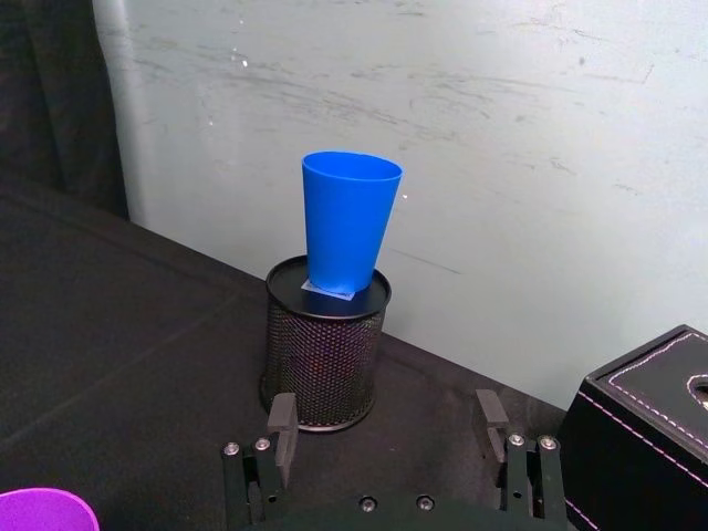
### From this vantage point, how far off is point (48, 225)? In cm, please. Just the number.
52.4

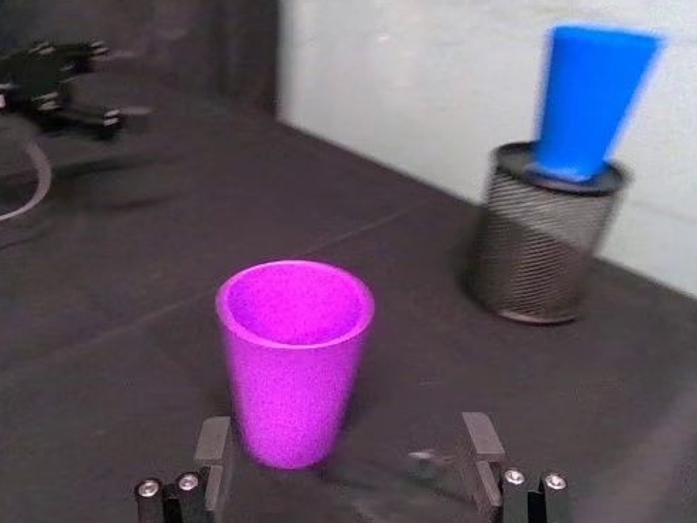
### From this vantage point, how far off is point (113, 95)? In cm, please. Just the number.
75.2

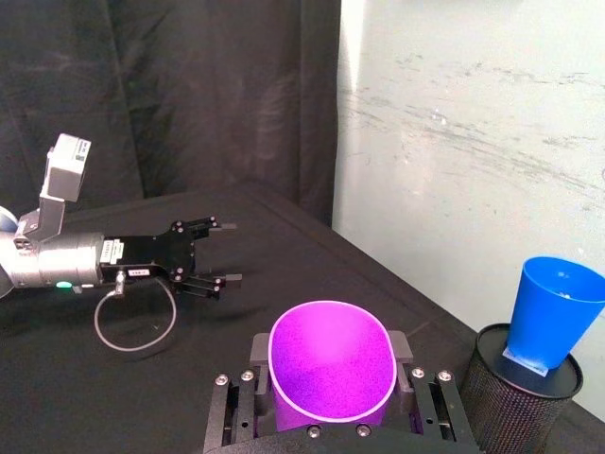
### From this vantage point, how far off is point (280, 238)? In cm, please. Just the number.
68.5

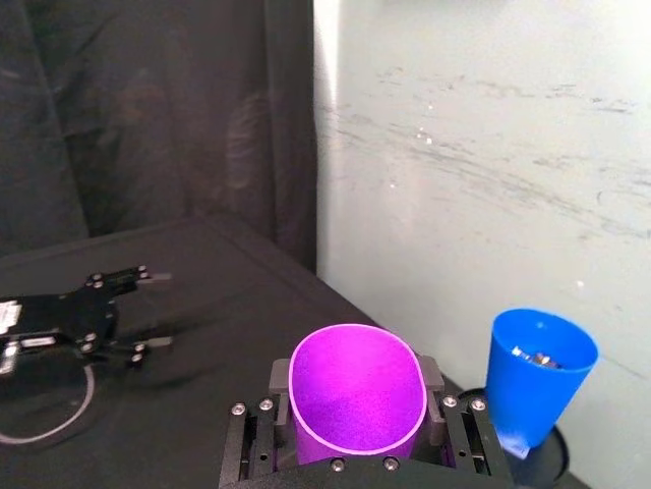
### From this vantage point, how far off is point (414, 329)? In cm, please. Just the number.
90.9

